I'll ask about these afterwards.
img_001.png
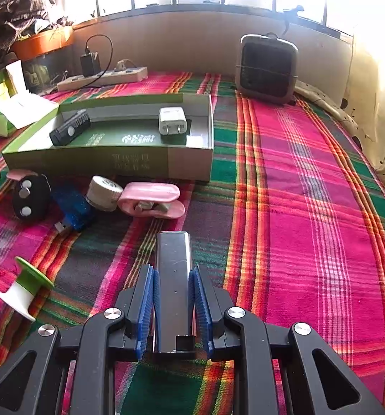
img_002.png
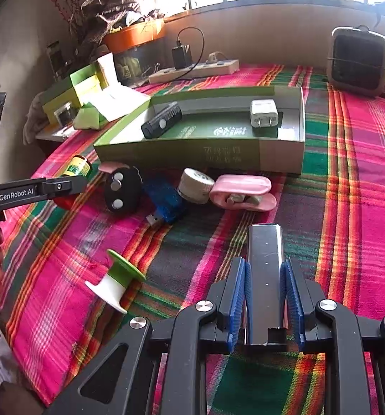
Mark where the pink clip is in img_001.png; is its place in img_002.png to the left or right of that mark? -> right
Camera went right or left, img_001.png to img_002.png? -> left
